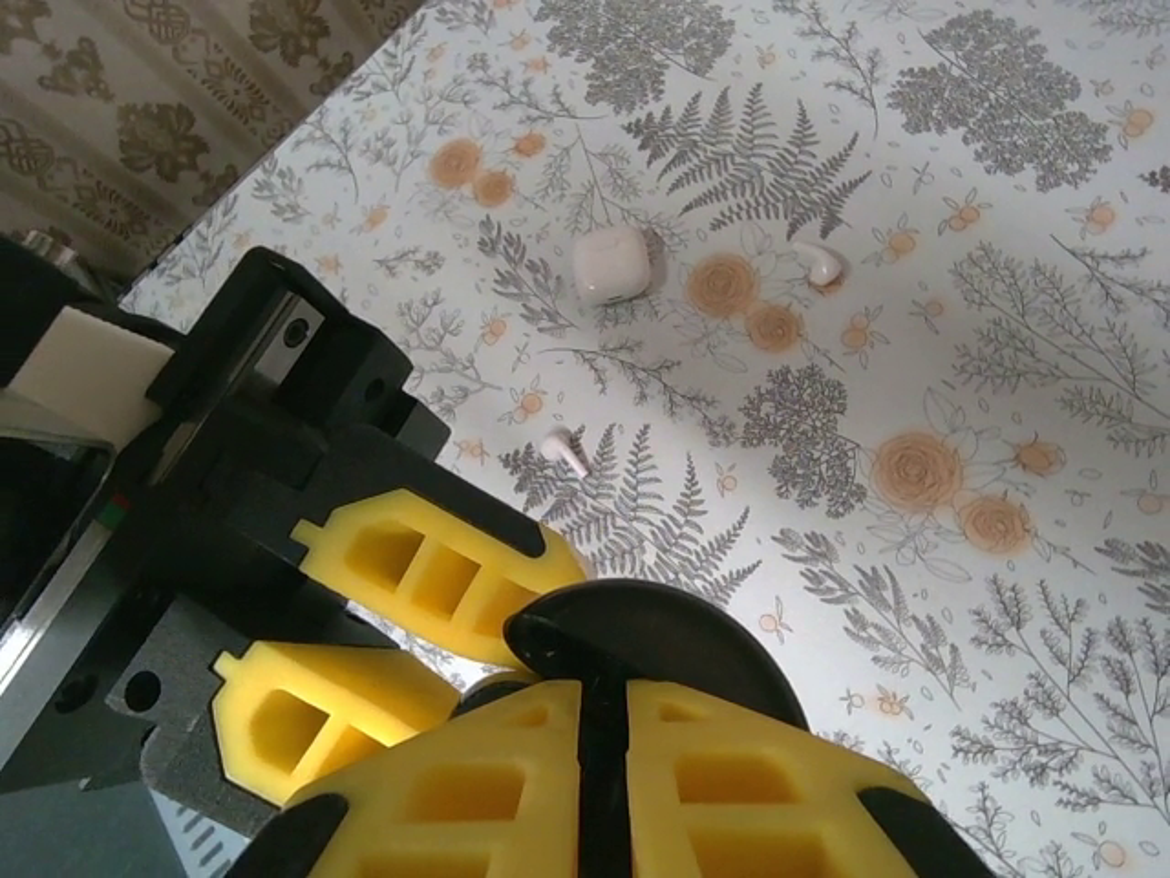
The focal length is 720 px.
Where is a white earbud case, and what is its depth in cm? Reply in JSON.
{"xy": [611, 266], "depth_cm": 41.5}
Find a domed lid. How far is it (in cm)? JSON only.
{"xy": [640, 641], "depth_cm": 9.6}
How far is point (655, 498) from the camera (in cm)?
38.6
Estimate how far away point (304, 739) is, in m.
0.114
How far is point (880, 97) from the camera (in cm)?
41.7
